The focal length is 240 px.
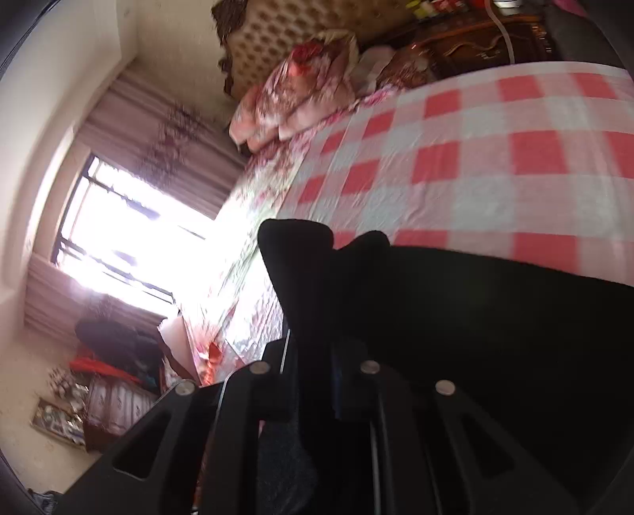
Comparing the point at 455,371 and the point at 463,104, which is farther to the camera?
the point at 463,104

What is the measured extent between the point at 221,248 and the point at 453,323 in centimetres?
150.9

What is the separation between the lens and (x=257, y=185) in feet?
4.797

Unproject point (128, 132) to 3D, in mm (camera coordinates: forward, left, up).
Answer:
(1740, 1991, 1366)

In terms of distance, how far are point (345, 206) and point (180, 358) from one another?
120.7 centimetres

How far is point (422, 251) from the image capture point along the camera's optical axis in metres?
0.186

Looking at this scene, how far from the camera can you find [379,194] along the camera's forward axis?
0.283m

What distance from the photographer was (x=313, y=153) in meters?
0.486

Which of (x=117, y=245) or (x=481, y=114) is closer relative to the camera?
(x=481, y=114)

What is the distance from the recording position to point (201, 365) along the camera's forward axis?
992 millimetres

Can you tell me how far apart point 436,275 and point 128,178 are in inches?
115.67

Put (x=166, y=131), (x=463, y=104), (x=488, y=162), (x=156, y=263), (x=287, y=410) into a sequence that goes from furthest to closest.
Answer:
(x=156, y=263), (x=166, y=131), (x=463, y=104), (x=488, y=162), (x=287, y=410)

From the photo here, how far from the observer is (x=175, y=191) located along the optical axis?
87.17 inches

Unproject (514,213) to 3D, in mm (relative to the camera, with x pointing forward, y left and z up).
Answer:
(145, -160, 38)

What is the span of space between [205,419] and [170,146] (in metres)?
2.824

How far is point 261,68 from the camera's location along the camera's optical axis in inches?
57.33

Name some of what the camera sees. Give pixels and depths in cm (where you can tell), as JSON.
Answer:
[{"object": "bright window", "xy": [131, 238]}, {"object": "checked sheet", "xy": [476, 178], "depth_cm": 18.4}]

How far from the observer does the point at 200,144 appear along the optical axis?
2243 millimetres
